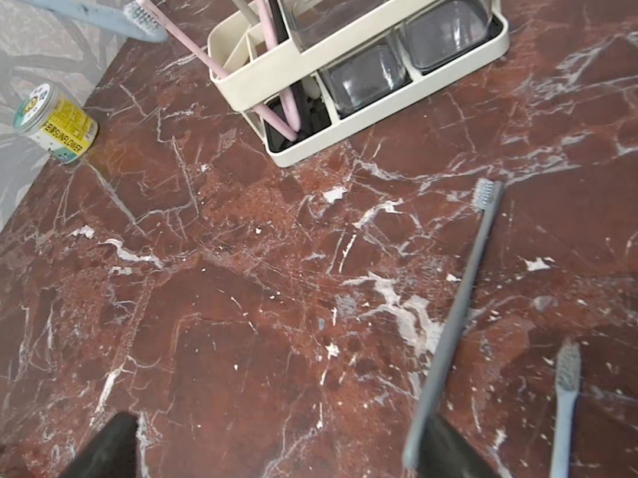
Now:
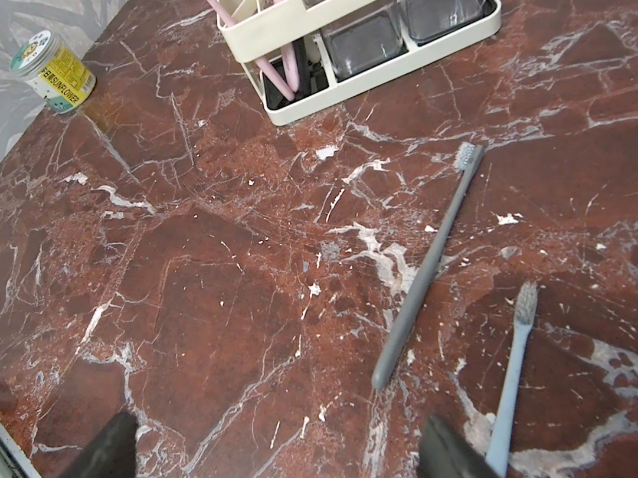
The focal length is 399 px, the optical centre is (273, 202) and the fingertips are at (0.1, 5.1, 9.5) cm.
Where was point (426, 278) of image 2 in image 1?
[453, 335]
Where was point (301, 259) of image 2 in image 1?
[316, 315]
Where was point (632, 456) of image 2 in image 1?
out of view
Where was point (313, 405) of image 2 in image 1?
out of view
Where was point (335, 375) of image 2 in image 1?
[361, 449]
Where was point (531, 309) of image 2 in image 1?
[575, 373]
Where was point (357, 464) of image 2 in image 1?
out of view
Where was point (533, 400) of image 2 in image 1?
out of view
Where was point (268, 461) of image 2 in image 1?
out of view
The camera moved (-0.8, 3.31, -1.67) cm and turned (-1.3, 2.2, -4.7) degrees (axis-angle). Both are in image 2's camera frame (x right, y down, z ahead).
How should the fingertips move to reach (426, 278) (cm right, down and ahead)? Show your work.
Match in image 1: (453, 335)
Lens distortion: small
Without the rotation = (453, 335) rotated by (1.3, -2.2, 4.7) degrees = (423, 336)
Disparity in y = 336 - 278 = 58 px
Pixels from centre = 336 - 202 = 134 px
Depth = (focal length × move down - pixels from centre × move ahead) / disparity = (399 × 3.31 - 134 × (-1.67)) / 58 = (1320.69 - (-223.78)) / 58 = 1544.47 / 58 = 26.6 cm
Right of the camera ≈ 10.2 cm
Down from the camera ≈ 4.7 cm
From the fingertips = (right, down, depth) - fingertips = (10.2, 4.7, 26.6) - (0.1, 5.1, 9.5) = (10.1, -0.4, 17.1) cm
Between the fingers? no
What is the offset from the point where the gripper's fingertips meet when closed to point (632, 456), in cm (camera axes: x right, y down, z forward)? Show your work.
Match in image 1: out of view, so can't triangulate
Estimated depth ≈ 19.6 cm
Right of the camera ≈ 17.8 cm
Down from the camera ≈ 11.7 cm
From the fingertips = (right, down, depth) - fingertips = (17.8, 11.7, 19.6) - (0.1, 5.1, 9.5) = (17.7, 6.6, 10.1) cm
Between the fingers? no
